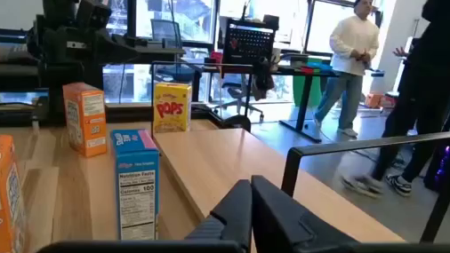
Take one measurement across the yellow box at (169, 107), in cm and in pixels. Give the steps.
Actual span ≈ 7.2 cm
Edges: (154, 107), (190, 107)
Span in pixels = 190 - 154 = 36 px
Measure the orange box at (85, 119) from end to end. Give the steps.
Actual span ≈ 13.4 cm
Edges: (82, 83), (89, 156)
Span in pixels = √((89 - 82)² + (156 - 83)²) = 73 px
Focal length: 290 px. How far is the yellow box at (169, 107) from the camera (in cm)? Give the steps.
Distance from the camera = focal length × actual span / span in pixels = 290 × 7.2 / 36 = 58.0 cm
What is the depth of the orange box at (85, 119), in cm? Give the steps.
Distance from the camera = focal length × actual span / span in pixels = 290 × 13.4 / 73 = 53.2 cm
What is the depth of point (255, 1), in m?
3.844
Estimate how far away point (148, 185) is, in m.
0.302
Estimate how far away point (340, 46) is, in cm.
311.0
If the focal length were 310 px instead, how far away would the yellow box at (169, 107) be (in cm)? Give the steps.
Distance from the camera = focal length × actual span / span in pixels = 310 × 7.2 / 36 = 62.0 cm
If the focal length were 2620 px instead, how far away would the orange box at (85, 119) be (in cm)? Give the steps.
Distance from the camera = focal length × actual span / span in pixels = 2620 × 13.4 / 73 = 480.9 cm
